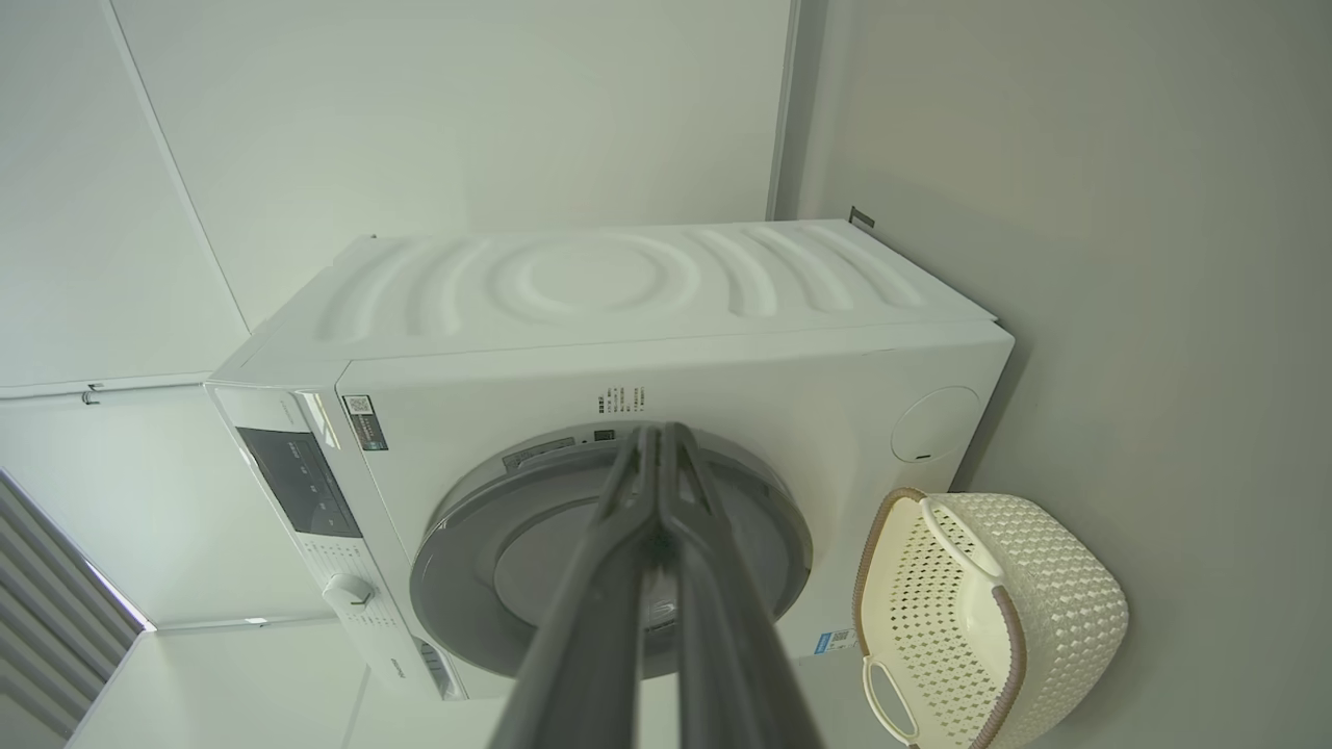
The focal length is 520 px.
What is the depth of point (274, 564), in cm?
131.6
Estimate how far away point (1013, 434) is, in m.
0.579
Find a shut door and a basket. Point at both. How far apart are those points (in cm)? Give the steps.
Shut door: at (489, 563), depth ≈ 53.9 cm
Basket: at (1061, 603), depth ≈ 43.3 cm
Offset across the image ≈ 52.3 cm
Depth offset = 53.9 − 43.3 = 10.6 cm
Straight-line distance = √(offset across the image² + depth offset²) = √(52.3² + 10.6²) = 53.4 cm
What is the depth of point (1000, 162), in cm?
57.6
